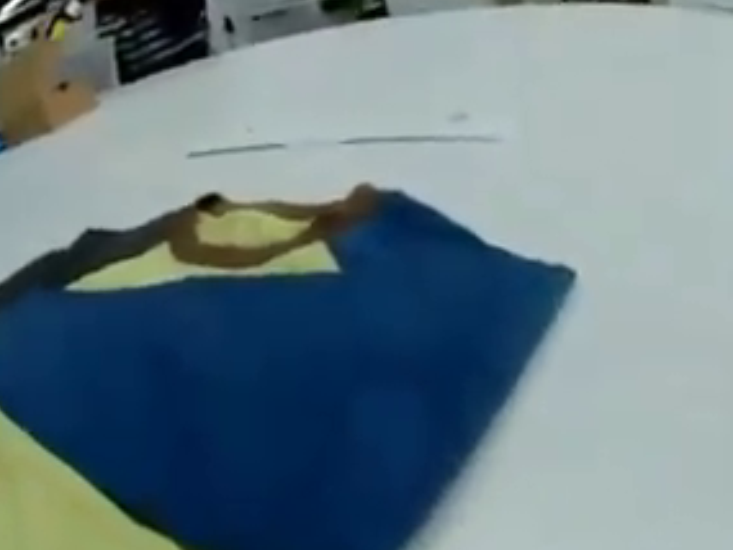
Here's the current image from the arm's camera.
> quick q: the blue sleeve near (261, 386) farther from cam than the spot at (361, 8)? (yes/no)
No
> In this photo, does the spot at (464, 510) lie less than 7 inches from the point the shot was taken from? (yes/no)
Yes
> Tell me the distance between the camera and the spot at (718, 57).
16.6 inches
> depth from camera for the spot at (124, 543)
5.4 inches
> depth from camera for the spot at (209, 422)
6.5 inches
